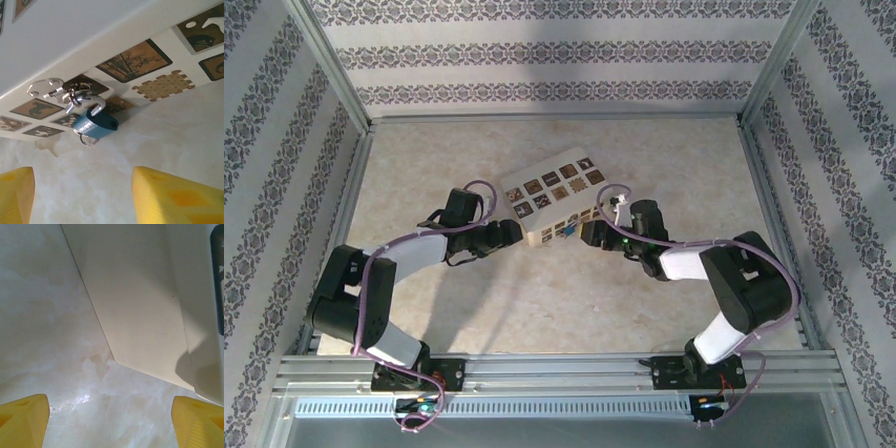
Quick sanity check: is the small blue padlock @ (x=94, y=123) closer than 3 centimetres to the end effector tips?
no
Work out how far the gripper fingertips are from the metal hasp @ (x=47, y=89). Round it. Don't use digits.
five centimetres
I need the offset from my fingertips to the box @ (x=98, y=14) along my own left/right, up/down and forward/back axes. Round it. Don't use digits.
one centimetre right; seven centimetres up; two centimetres forward
